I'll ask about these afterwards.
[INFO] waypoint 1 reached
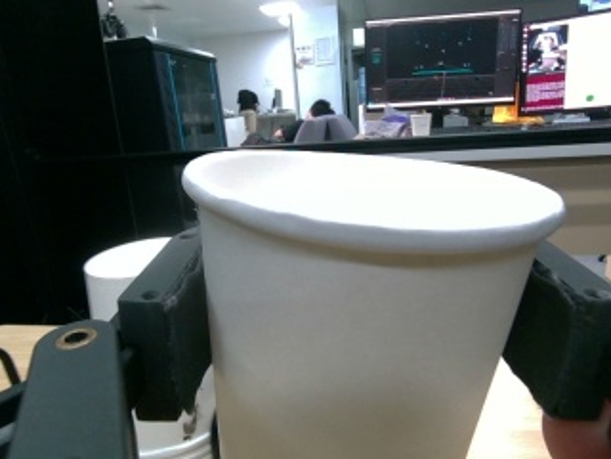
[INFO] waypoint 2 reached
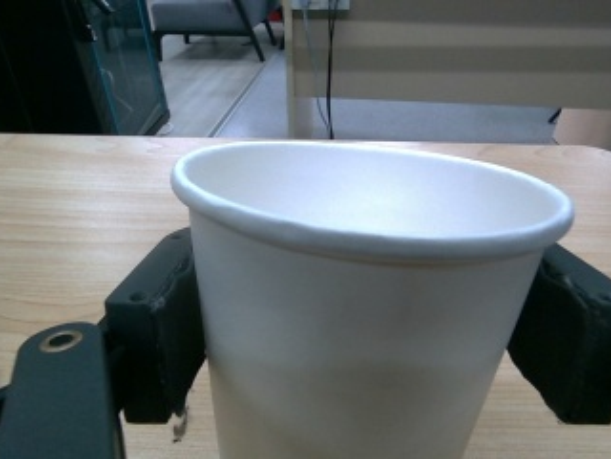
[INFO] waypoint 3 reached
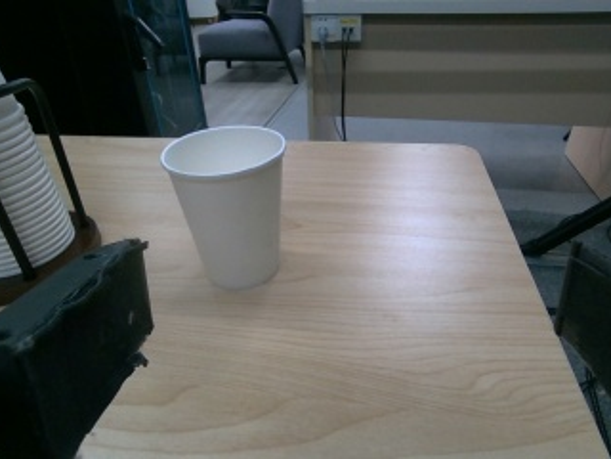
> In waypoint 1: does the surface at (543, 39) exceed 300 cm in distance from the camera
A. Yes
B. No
B
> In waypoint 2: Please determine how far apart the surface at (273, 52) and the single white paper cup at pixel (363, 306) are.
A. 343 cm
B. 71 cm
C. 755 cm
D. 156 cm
A
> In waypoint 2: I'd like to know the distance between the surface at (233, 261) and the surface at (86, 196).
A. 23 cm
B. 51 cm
A
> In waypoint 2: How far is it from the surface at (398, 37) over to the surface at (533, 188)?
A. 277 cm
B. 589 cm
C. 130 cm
C
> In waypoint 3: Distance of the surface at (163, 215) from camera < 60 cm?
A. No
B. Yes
B
